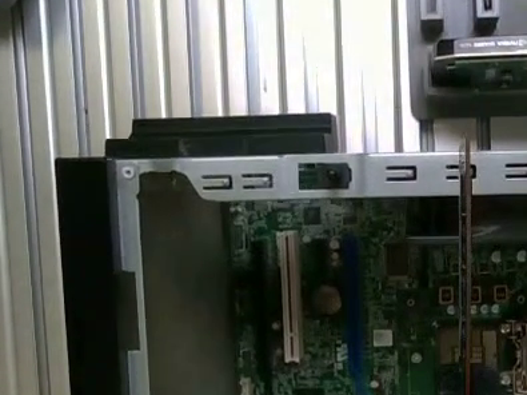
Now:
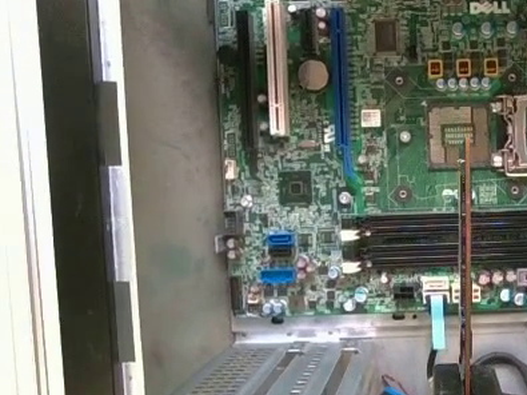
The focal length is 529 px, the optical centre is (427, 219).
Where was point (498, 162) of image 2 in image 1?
[506, 381]
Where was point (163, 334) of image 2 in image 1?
out of view
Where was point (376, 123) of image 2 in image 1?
[388, 342]
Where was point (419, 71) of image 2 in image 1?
[430, 293]
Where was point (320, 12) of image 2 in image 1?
[334, 244]
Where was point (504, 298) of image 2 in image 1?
out of view
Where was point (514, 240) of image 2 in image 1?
out of view
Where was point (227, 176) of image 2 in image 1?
out of view
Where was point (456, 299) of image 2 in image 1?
out of view
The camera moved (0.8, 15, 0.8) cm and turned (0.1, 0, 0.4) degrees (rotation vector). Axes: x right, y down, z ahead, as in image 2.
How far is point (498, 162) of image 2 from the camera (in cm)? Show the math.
Same point in image 1: (506, 381)
Lens distortion: small
Corrected for the turn = (506, 381) rotated by (-0.1, 0, -0.4) degrees = (507, 381)
Parallax in y = 381 - 162 = 219 px
Pixels from centre = 381 - 219 = 162 px
Depth = (focal length · move down - pixels from centre · move ahead) / parallax = (529 · 15 - 162 · 0.8) / 219 = (7935 - 129.6) / 219 = 7805.4 / 219 = 35.6 cm
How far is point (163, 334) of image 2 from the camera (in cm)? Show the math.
Same point in image 1: out of view, so can't triangulate
Estimated depth ≈ 27.5 cm
